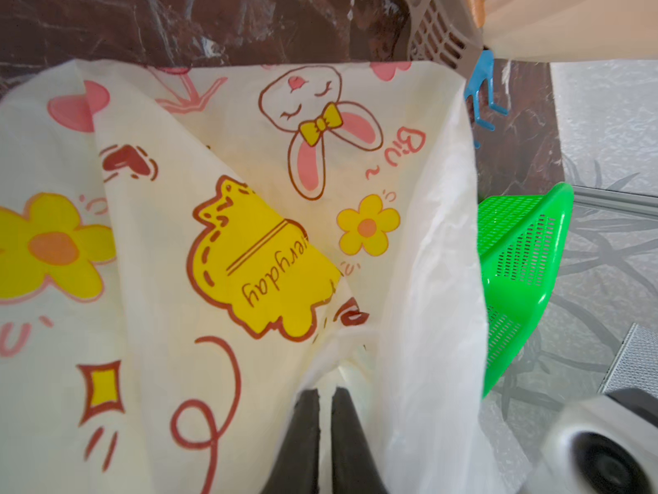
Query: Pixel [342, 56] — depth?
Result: 232mm.
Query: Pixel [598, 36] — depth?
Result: 247mm.
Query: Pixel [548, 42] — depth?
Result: 279mm.
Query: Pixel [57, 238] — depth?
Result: 98mm.
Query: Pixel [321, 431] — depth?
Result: 92mm.
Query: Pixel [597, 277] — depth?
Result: 639mm.
